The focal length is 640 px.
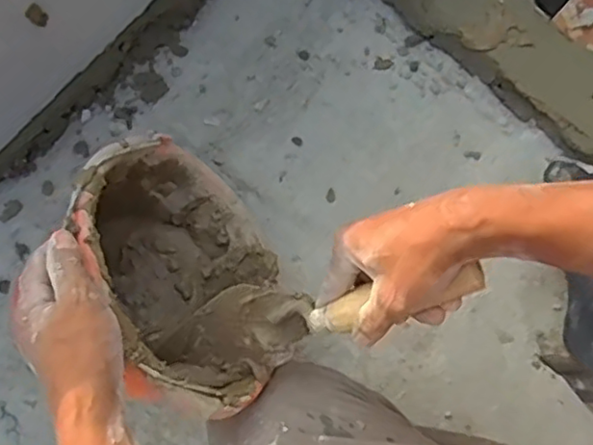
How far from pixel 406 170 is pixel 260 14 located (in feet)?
0.851

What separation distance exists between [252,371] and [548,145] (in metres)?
0.438

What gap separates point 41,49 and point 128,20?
0.105 m

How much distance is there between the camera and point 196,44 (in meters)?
0.770

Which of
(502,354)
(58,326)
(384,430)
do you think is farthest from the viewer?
(502,354)

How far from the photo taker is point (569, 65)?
74.8 cm

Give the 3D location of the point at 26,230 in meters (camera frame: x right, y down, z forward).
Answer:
(-0.303, 0.009, 0.706)

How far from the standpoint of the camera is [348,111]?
76.3 cm

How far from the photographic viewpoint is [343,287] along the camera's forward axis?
0.476m

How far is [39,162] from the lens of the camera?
727 mm

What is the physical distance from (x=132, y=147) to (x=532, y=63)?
46.8 centimetres

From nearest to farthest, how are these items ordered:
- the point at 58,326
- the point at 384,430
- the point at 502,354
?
the point at 58,326 → the point at 384,430 → the point at 502,354

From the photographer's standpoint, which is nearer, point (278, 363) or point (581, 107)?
point (278, 363)

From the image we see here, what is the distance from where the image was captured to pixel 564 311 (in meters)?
0.709

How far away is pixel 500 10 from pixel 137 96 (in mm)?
435

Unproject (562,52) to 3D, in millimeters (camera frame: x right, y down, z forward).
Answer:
(307, -196, 751)

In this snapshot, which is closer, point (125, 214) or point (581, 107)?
point (125, 214)

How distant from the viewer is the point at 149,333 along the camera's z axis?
616mm

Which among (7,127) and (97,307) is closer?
(97,307)

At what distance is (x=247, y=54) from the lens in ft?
2.535

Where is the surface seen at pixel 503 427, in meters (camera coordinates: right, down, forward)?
(0.219, 0.216, 0.687)

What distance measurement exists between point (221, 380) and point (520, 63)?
48.8 centimetres

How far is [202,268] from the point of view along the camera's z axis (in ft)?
2.139
